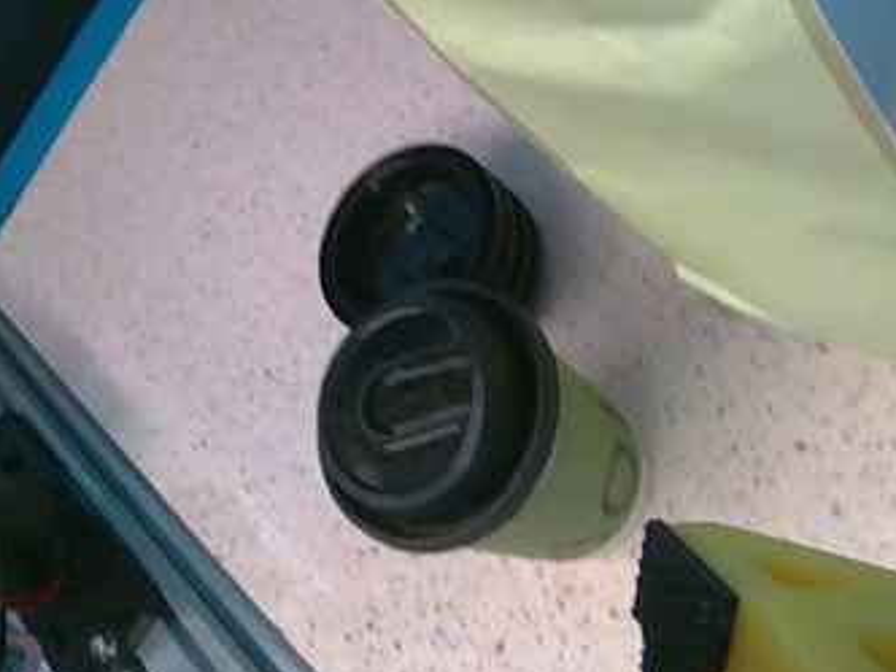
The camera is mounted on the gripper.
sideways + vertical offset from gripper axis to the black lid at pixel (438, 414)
1.6 inches to the right; 5.5 inches down
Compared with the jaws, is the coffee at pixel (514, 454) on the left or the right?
right
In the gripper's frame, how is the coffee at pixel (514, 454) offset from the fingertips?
2.4 inches to the right; 5.6 inches down; 7.1 inches forward
